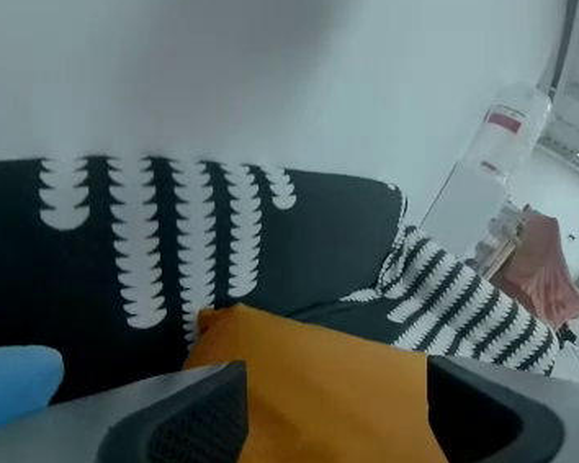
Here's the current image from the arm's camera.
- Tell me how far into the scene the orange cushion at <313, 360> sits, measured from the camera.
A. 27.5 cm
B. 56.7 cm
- A.
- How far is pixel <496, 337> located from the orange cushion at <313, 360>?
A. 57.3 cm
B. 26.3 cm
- A.
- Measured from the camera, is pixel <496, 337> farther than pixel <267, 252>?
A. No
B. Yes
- B.
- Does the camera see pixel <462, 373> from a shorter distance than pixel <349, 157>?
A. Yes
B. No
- A.
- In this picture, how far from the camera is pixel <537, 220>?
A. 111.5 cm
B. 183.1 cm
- A.
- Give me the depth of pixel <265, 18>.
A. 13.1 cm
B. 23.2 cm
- B.
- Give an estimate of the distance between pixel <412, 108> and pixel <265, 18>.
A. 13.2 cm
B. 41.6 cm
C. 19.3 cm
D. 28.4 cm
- B.
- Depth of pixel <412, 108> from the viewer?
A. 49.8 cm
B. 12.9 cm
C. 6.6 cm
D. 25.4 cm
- A.
